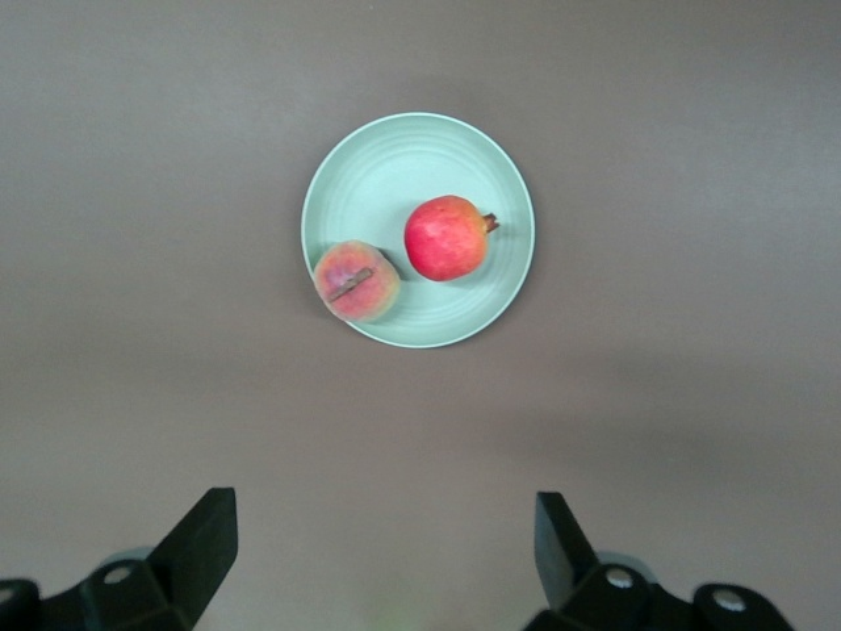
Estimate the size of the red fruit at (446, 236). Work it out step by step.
True span: about 7.5 cm
Edge pixels: (427, 276), (465, 200)
Apparent span = sqrt((465 - 427)^2 + (276 - 200)^2) = 85 px
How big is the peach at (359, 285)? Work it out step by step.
True span: about 7.9 cm
Edge pixels: (326, 253), (386, 312)
Apparent span = sqrt((386 - 326)^2 + (312 - 253)^2) = 84 px
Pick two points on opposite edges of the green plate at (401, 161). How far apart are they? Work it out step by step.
True span: about 22.8 cm
Edge pixels: (348, 135), (491, 322)
Apparent span = sqrt((491 - 348)^2 + (322 - 135)^2) = 235 px
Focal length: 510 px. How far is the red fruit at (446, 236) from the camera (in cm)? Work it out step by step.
Distance from the camera = focal length * true span / apparent span = 510 * 7.5 / 85 = 45.0 cm
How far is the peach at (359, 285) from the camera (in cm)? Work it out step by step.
Distance from the camera = focal length * true span / apparent span = 510 * 7.9 / 84 = 48.0 cm
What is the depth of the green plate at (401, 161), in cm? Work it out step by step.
Distance from the camera = focal length * true span / apparent span = 510 * 22.8 / 235 = 49.5 cm
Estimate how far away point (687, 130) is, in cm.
48.2
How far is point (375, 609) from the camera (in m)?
0.611
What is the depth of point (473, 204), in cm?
50.3
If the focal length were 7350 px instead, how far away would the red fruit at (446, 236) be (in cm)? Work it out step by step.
Distance from the camera = focal length * true span / apparent span = 7350 * 7.5 / 85 = 648.5 cm
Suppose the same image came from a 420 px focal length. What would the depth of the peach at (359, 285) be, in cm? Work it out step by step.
Distance from the camera = focal length * true span / apparent span = 420 * 7.9 / 84 = 39.5 cm
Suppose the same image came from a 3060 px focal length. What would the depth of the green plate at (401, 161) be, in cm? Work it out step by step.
Distance from the camera = focal length * true span / apparent span = 3060 * 22.8 / 235 = 296.9 cm
